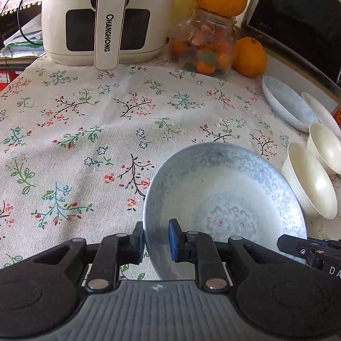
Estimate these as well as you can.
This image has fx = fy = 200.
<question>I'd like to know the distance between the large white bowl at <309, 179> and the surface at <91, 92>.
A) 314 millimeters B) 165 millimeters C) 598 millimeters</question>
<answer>A</answer>
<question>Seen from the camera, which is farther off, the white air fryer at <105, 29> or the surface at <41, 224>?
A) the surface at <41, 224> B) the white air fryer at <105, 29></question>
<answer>B</answer>
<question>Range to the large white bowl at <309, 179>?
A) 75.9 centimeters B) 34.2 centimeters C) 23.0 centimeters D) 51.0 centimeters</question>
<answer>C</answer>
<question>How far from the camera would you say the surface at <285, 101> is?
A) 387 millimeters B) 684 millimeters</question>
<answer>A</answer>
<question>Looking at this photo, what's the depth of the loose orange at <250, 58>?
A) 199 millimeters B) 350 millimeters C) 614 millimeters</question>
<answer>B</answer>
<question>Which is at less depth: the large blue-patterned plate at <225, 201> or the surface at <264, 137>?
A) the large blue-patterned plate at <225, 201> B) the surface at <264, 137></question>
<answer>A</answer>
